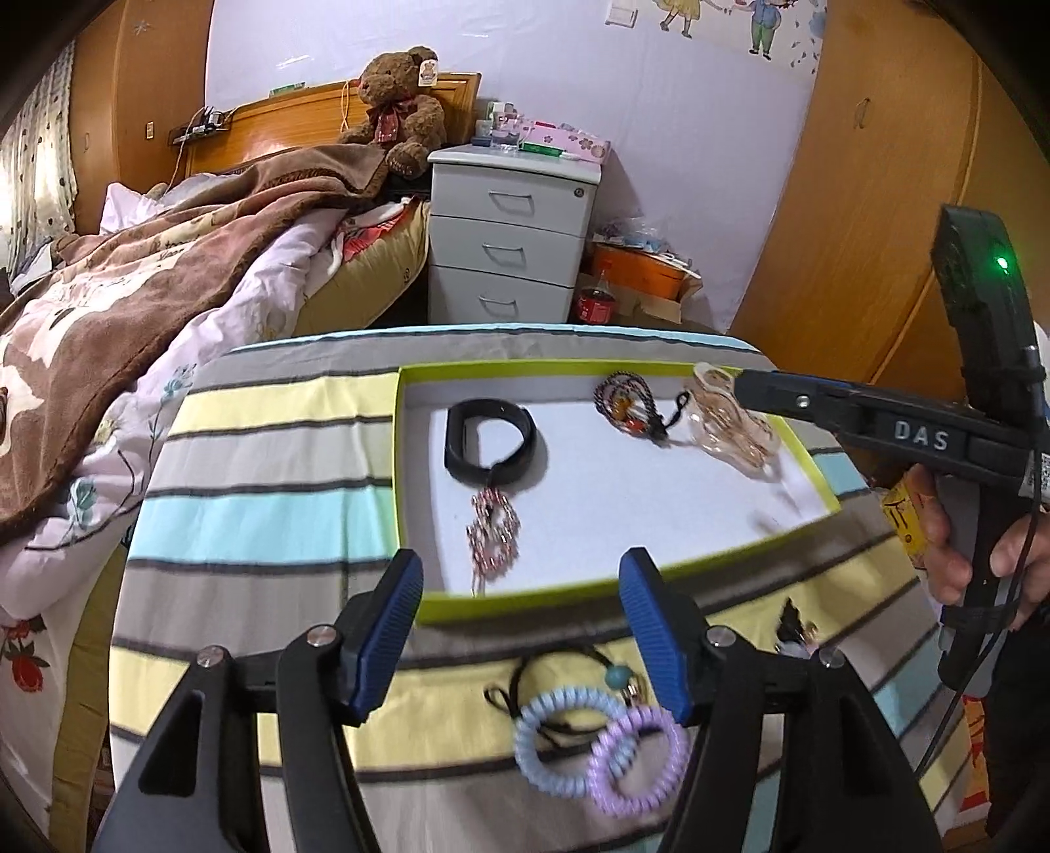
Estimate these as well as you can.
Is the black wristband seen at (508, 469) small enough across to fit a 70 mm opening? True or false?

True.

